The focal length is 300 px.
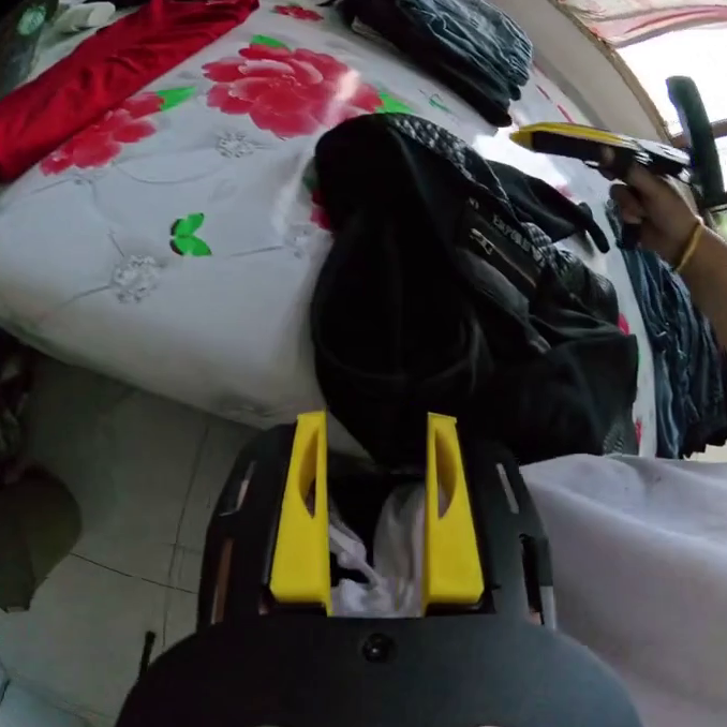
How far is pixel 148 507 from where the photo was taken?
0.758 m

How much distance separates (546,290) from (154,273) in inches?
15.43

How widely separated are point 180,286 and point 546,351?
327mm

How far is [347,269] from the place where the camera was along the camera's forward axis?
22.8 centimetres

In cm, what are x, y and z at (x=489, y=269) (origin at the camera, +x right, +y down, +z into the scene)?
(11.6, -9.2, 26.4)

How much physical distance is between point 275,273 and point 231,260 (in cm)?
3.4

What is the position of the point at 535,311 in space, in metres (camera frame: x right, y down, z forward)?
(0.204, -0.069, 0.325)

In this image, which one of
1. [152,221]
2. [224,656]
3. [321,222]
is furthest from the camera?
[321,222]

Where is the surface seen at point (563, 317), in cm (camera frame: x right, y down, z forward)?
(26.4, -7.0, 34.9)

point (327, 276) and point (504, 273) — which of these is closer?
point (327, 276)

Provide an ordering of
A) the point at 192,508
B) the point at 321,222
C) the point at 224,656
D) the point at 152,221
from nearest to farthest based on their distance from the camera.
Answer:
1. the point at 224,656
2. the point at 152,221
3. the point at 321,222
4. the point at 192,508

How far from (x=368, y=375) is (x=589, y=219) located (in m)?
0.620

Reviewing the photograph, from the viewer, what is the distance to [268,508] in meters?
0.075

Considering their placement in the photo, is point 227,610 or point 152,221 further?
point 152,221

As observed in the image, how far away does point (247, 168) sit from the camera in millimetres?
223

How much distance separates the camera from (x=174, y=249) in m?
0.185

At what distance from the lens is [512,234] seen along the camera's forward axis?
0.285 m

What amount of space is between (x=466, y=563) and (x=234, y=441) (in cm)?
98.4

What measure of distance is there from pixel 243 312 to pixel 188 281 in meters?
0.046

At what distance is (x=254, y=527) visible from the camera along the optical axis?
0.227ft

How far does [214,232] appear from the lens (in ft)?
0.657

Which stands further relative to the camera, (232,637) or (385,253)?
(385,253)

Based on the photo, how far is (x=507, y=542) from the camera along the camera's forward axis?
0.204 ft
